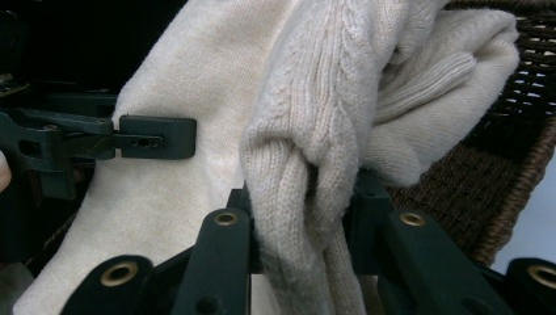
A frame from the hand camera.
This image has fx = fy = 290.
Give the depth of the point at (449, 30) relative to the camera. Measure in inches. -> That's 3.8 inches.
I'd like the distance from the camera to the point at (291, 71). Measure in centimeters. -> The depth is 7.9 centimeters.
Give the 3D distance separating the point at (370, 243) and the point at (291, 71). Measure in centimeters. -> Estimated: 5.3 centimeters.
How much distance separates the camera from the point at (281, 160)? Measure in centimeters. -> Around 7.7 centimeters.
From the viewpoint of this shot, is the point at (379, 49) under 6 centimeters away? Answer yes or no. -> no
